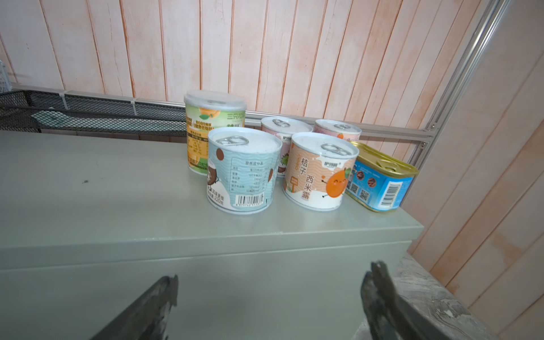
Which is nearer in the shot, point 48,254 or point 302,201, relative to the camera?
point 48,254

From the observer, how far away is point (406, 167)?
0.731 feet

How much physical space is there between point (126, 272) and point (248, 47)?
0.460m

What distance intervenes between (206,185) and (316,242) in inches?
5.37

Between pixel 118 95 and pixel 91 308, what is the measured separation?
40.2 centimetres

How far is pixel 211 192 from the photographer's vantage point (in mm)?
195

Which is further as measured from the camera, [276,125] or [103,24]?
[103,24]

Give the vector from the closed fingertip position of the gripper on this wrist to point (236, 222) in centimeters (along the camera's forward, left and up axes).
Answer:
(8.4, 2.7, 0.9)

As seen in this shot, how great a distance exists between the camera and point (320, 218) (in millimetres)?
201

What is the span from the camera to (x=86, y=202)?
173mm

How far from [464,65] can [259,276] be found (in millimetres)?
824

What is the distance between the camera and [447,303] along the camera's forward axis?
0.545 meters

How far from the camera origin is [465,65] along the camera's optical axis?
575 mm

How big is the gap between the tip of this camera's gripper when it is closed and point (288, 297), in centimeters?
15.8

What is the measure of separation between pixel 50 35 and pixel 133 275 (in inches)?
18.16

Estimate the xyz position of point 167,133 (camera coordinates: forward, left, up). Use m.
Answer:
(0.332, 0.173, 0.068)

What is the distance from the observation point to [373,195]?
22.0cm

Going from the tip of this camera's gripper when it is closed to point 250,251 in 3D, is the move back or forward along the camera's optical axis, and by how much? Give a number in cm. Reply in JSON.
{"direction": "forward", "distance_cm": 8.4}

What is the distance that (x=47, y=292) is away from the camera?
6.01 inches

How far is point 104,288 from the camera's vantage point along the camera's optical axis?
0.163 meters

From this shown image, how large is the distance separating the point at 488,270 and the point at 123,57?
106.9 centimetres

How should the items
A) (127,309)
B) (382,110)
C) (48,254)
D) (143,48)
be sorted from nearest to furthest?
(127,309)
(48,254)
(143,48)
(382,110)

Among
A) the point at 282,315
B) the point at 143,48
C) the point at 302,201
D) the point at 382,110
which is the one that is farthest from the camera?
the point at 382,110

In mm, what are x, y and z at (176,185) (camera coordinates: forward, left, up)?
(217, 102, -11)

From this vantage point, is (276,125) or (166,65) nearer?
(276,125)

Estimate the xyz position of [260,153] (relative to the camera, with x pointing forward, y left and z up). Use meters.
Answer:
(0.166, 0.005, 0.017)

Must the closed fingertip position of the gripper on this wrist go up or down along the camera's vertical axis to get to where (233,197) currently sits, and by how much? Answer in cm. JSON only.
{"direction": "up", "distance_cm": 3.1}
